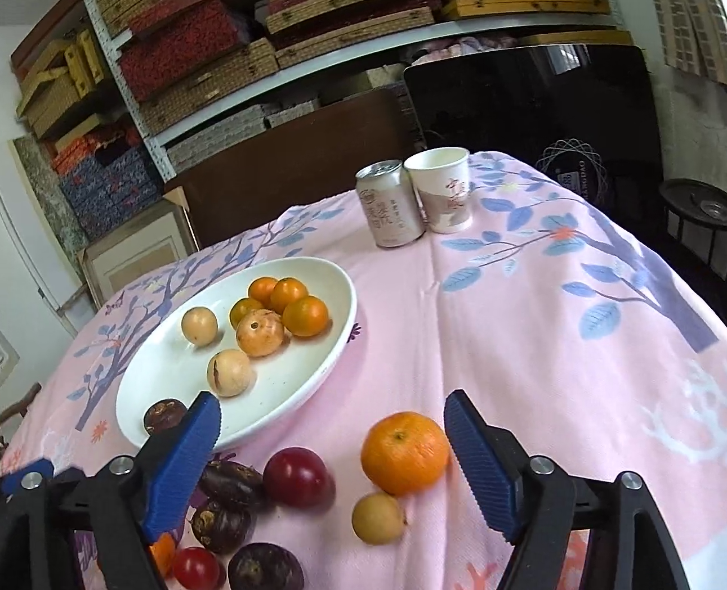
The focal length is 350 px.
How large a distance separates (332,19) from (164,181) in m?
0.856

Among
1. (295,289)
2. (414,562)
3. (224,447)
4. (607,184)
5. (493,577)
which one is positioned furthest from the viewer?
(607,184)

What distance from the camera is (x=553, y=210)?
32.7 centimetres

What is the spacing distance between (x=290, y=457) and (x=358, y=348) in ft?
0.400

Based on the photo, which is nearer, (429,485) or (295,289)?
(429,485)

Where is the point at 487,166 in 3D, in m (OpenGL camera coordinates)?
(0.198, 0.201, -0.496)

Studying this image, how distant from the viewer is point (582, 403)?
0.543 feet

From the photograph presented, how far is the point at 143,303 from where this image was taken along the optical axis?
51.4 cm

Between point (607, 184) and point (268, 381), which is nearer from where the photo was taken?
point (268, 381)

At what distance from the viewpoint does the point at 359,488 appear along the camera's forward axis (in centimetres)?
18.2

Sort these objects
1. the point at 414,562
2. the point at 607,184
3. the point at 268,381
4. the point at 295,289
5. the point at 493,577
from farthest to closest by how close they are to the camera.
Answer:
the point at 607,184 > the point at 295,289 > the point at 268,381 > the point at 414,562 > the point at 493,577

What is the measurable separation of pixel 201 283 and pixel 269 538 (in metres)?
0.425

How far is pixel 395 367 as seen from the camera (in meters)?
0.254

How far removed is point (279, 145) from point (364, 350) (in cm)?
99.5

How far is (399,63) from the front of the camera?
1044 millimetres

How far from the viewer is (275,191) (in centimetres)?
112.9

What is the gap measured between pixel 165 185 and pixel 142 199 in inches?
7.81

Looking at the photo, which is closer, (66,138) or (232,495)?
(232,495)

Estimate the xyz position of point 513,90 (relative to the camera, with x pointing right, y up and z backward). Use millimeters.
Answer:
(480, 635, -875)

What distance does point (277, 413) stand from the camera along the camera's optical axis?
0.203 metres

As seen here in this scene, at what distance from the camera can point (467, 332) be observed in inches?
9.86

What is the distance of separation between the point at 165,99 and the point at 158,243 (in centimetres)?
55.5

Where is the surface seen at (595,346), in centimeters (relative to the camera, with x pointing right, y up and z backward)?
(15.4, -3.2, -19.0)
